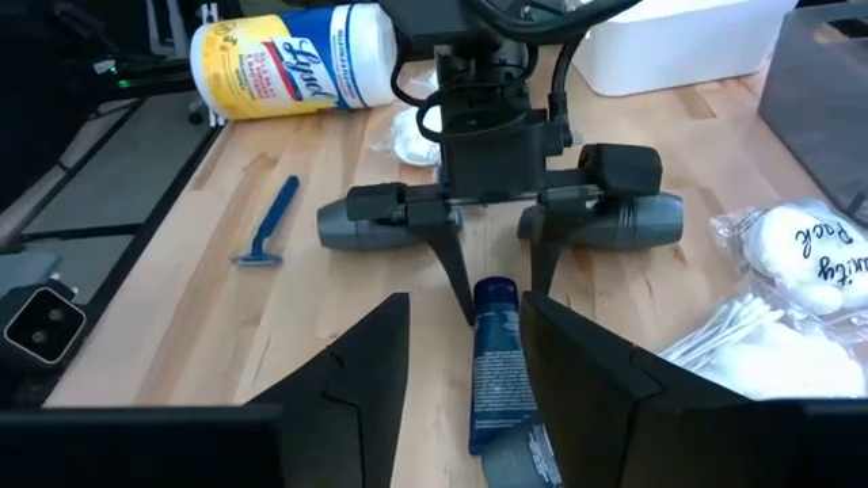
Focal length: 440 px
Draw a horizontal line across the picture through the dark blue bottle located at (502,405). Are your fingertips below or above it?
above
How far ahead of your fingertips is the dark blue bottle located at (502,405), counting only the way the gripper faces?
10.2 cm
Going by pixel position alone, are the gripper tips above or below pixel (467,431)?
above
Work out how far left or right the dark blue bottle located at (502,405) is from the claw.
right 3.0 cm
